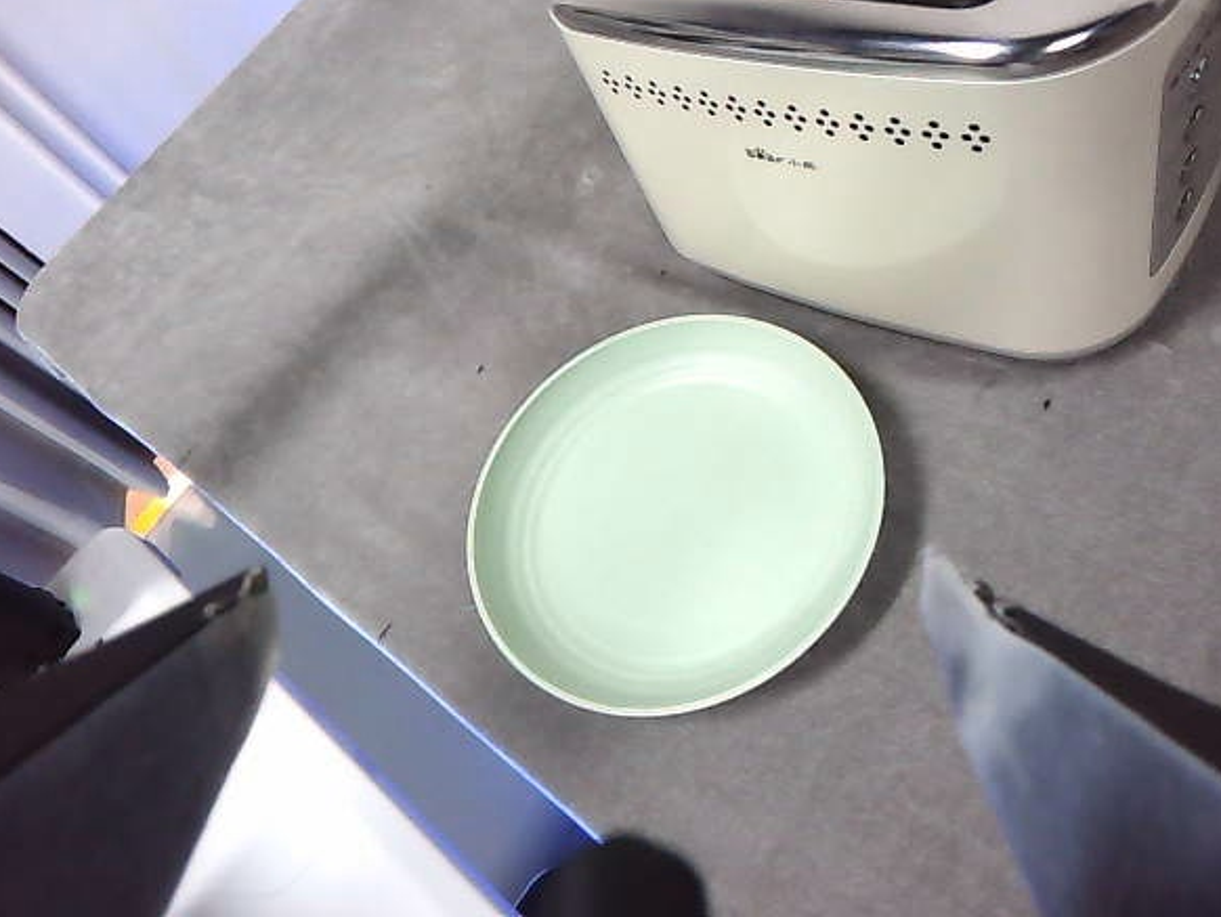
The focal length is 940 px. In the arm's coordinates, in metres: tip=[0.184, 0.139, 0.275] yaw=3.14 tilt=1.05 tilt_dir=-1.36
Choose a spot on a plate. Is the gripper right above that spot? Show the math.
Plate: pixel (680, 508)
Where the gripper would land: (859, 911)
Error right in the image ≈ -0.055 m
Error up in the image ≈ 0.169 m
Image right, in the arm's axes = (cos(yaw), sin(yaw)) = (cos(3.14), sin(3.14)) = (-1.000, 0.002)
Image up, in the arm's axes = (-sin(yaw), cos(yaw)) = (-0.002, -1.000)
Move = error right × image right + error up × image up = -0.055 × (-1.000, 0.002) + 0.169 × (-0.002, -1.000) = (0.055, -0.169) m
Target = tip + move = (0.184, 0.139) + (0.055, -0.169) = (0.239, -0.030) m
Distance to move = √(0.055² + (-0.169)²) = 0.178 m
Lined up (within 0.02 m)? 0.178 ≥ 0.02, so no
